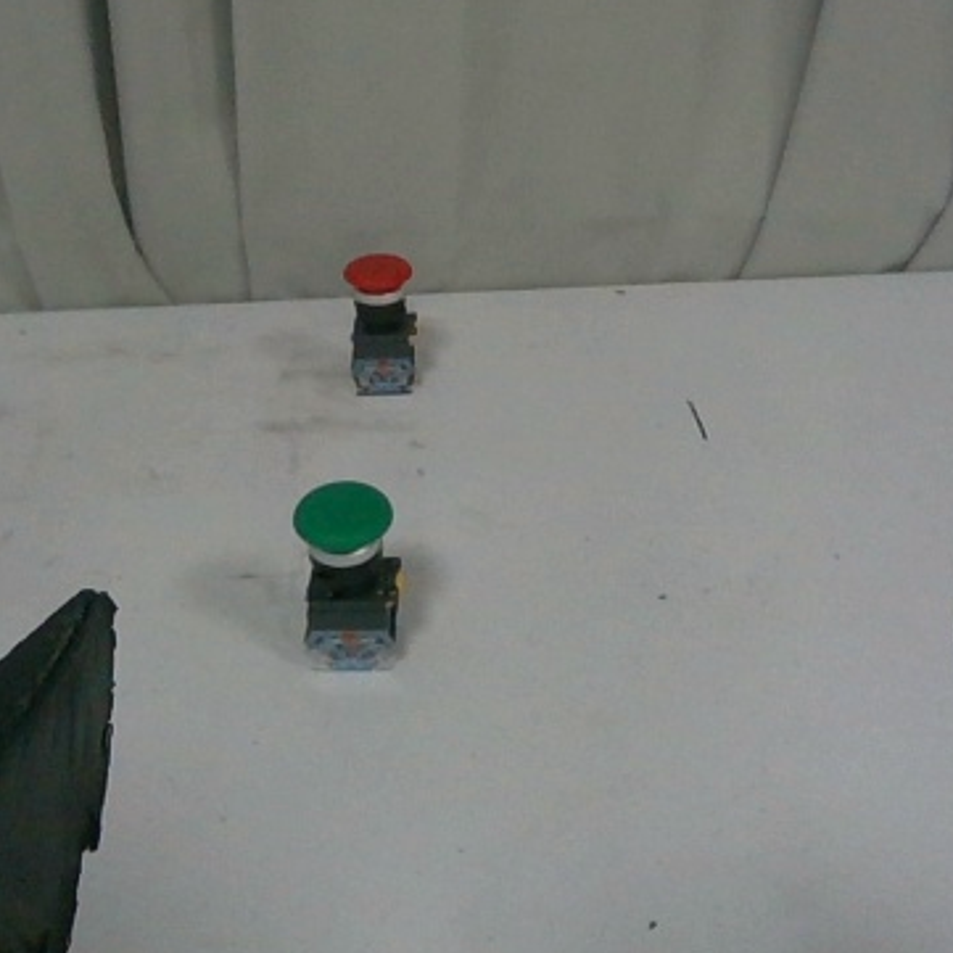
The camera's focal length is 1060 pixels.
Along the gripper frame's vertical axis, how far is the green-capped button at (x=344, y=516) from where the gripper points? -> 7.2 inches down
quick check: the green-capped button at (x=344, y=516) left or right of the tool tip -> Left
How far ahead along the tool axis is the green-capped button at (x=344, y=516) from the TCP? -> Around 9.5 inches
